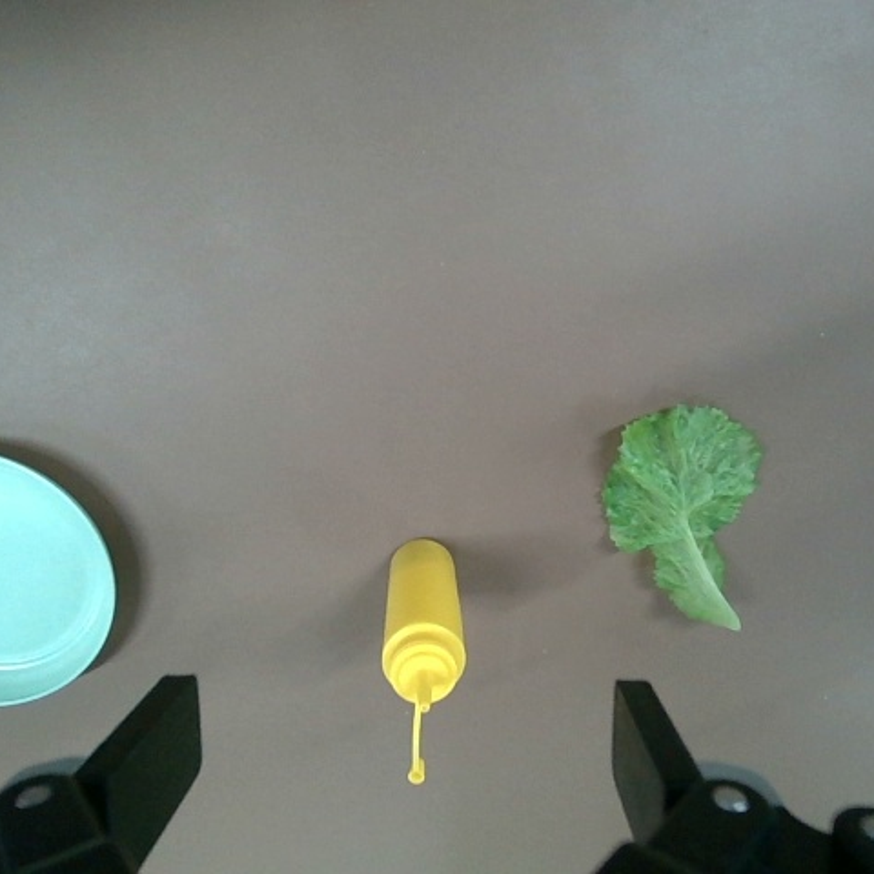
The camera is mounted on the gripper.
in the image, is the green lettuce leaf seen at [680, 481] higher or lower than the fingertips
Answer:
The green lettuce leaf seen at [680, 481] is higher in the image.
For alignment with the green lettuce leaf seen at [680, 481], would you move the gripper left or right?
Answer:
Right, I think.
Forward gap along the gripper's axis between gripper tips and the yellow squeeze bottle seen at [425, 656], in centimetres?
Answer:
21.4 centimetres from the fingertips.
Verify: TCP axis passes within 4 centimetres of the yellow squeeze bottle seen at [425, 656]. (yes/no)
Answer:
no
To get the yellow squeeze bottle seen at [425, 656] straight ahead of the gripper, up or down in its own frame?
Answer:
Shift down.
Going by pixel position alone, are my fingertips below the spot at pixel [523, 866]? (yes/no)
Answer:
No.
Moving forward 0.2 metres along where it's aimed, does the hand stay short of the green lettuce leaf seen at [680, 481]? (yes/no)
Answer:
yes
